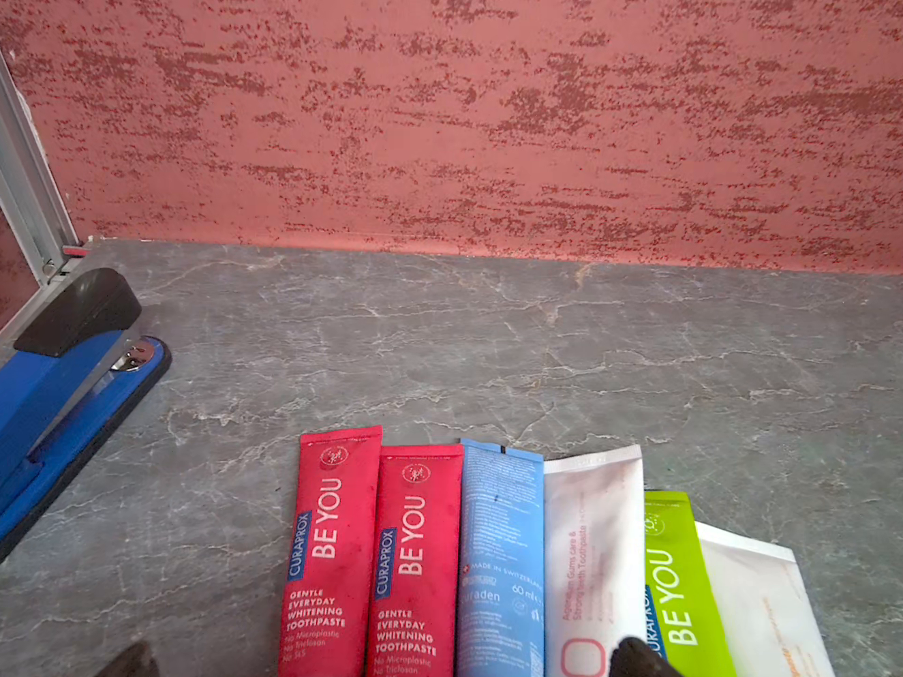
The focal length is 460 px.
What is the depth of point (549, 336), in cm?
33.9
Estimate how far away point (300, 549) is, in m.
0.19
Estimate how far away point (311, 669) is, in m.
0.15
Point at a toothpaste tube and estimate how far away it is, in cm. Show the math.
Pixel: (331, 555)
Endpoints: (282, 606), (367, 613)
Size in pixels = sqrt((367 - 282)**2 + (613 - 606)**2) = 85 px
True size ~ 3.2 cm
Depth = focal length * true size / size in pixels = 460 * 3.2 / 85 = 17.3 cm
